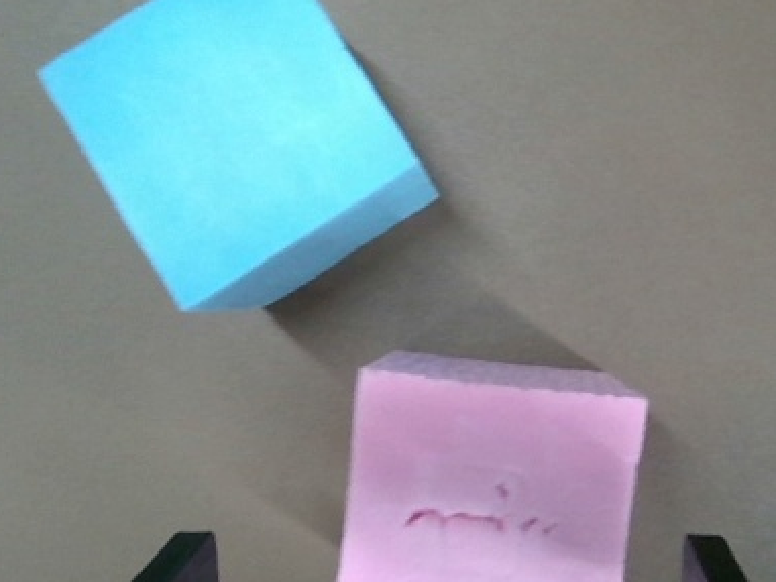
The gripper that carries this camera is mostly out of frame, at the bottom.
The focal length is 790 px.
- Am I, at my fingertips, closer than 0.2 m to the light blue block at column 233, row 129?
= Yes
